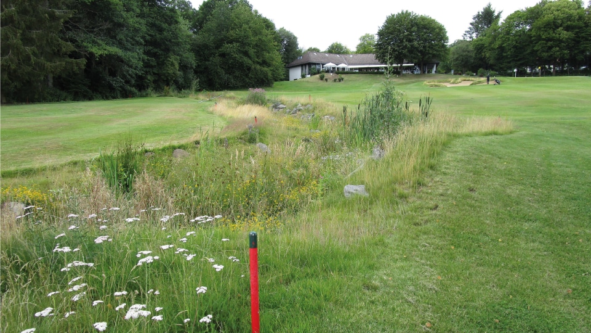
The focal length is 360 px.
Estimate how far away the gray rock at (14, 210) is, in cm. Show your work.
Endpoints: (1, 209), (24, 209)
True size ≈ 38.8 cm
Size in the image = 24 − 1 = 23 px
Depth = focal length × true size / size in the image = 360 × 38.8 / 23 = 607.3 cm
